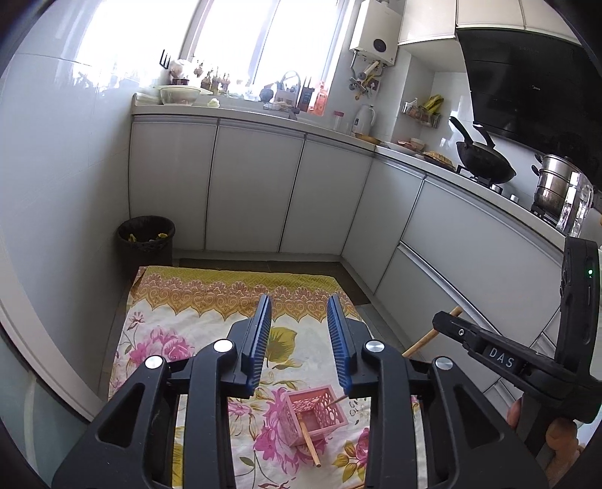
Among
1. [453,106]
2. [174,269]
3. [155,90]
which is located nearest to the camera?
[174,269]

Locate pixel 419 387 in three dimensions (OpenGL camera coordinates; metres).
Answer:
(0.041, -0.049, -0.061)

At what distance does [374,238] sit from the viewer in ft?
3.78

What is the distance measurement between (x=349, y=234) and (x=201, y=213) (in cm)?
83.6

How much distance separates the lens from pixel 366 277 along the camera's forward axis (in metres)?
1.20

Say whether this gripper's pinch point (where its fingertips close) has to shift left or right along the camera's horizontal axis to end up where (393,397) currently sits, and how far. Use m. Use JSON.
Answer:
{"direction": "right", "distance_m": 0.028}

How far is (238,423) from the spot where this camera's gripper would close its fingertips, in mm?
338

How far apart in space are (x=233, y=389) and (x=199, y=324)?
47.0 centimetres

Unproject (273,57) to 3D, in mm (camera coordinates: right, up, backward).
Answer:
(-196, 1332, -1235)

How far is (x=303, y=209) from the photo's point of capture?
119.1cm

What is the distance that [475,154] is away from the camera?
2.360 feet

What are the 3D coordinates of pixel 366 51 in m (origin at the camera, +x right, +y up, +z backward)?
(0.454, 1.359, -1.150)

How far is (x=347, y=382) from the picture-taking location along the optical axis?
67 mm

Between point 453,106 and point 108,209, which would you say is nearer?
point 108,209

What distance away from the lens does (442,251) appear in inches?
30.24

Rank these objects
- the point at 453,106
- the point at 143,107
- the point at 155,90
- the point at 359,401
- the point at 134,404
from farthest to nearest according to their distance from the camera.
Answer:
1. the point at 453,106
2. the point at 155,90
3. the point at 143,107
4. the point at 359,401
5. the point at 134,404

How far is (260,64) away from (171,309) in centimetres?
161.0

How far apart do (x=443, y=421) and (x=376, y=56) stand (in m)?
1.87

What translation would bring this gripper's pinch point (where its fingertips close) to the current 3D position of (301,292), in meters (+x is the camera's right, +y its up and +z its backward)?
(0.000, -0.100, -0.528)

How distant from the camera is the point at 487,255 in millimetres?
584

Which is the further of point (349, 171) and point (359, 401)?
point (349, 171)

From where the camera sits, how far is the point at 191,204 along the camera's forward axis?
3.197 ft

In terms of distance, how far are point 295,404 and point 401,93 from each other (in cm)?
173.0

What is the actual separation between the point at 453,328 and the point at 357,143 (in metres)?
1.10

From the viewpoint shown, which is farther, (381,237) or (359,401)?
(381,237)

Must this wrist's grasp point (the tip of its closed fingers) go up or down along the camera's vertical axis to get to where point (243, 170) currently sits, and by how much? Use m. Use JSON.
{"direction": "up", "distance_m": 0.371}

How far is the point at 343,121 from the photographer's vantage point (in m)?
1.48
